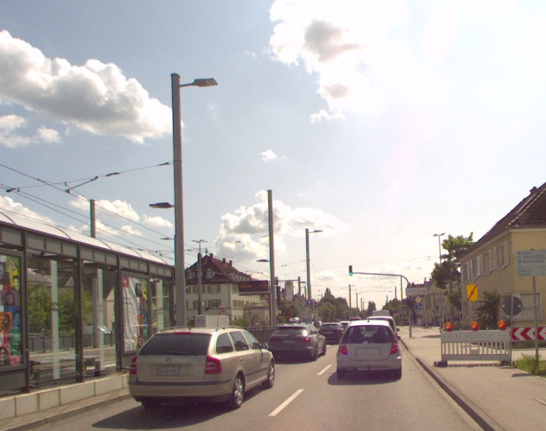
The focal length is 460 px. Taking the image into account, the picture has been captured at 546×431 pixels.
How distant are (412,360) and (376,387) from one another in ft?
23.9

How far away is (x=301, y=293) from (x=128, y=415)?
85.1 feet

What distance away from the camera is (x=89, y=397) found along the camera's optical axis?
356 inches

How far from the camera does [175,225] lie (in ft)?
49.1

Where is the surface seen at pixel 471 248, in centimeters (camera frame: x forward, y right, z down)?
(3477, 1581, 229)

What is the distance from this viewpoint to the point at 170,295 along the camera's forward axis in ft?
44.5

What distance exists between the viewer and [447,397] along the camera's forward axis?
814 cm

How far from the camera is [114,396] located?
933 cm

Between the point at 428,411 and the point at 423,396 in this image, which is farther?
the point at 423,396

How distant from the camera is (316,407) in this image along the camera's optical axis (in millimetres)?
7845

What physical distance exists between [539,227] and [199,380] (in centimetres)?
2138

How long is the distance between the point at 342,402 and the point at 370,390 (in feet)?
5.39

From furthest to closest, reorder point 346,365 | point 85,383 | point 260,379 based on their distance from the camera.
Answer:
point 346,365 → point 260,379 → point 85,383

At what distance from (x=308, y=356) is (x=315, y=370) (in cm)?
272

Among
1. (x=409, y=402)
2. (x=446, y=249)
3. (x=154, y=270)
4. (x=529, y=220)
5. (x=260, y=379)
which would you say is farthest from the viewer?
(x=446, y=249)

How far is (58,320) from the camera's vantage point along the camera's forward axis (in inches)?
353

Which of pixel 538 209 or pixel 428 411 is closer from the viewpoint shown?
pixel 428 411

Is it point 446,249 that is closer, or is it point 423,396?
point 423,396

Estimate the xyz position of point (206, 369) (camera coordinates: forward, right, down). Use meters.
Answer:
(7.30, -1.03, 2.39)

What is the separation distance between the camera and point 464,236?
39.9m

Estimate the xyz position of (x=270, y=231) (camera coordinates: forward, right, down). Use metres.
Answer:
(26.98, 0.02, 0.96)

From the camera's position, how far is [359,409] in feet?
24.3

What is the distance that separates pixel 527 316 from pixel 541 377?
14991 millimetres
